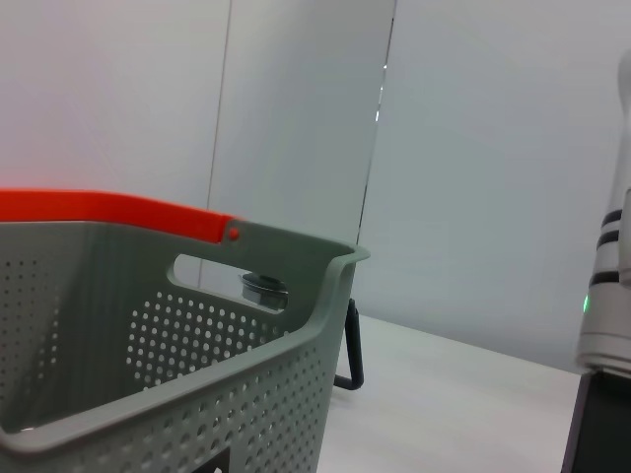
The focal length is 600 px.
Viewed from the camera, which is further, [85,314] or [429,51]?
[429,51]

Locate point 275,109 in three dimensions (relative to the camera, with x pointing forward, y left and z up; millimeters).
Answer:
(723, 41, 158)

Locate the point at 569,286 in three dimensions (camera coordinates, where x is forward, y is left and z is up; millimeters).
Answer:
(877, -376, -66)

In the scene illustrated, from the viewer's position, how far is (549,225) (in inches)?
34.63

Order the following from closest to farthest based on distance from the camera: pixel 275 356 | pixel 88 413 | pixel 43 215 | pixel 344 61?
pixel 88 413 → pixel 275 356 → pixel 43 215 → pixel 344 61

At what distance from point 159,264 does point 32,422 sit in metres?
0.16

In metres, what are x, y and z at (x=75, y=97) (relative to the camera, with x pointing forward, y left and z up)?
(0.477, 0.184, 0.114)

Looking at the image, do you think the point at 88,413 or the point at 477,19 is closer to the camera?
the point at 88,413

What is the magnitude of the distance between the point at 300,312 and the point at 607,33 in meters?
0.67

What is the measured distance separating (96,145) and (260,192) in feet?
0.85

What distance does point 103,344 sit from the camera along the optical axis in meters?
0.50

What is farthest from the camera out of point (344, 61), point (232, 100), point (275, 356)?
point (344, 61)

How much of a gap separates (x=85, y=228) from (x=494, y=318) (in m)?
0.65

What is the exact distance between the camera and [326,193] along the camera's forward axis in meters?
0.89

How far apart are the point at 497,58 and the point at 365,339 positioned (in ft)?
1.49

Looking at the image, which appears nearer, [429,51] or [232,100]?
[232,100]

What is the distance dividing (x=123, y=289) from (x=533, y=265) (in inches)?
24.69

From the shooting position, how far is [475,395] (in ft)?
2.27

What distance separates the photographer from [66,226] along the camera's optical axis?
1.548 feet

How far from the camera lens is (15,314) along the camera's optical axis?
0.45 metres

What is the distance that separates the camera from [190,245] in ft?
1.56

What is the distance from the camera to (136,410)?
0.21 metres

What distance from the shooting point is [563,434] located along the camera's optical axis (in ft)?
2.04
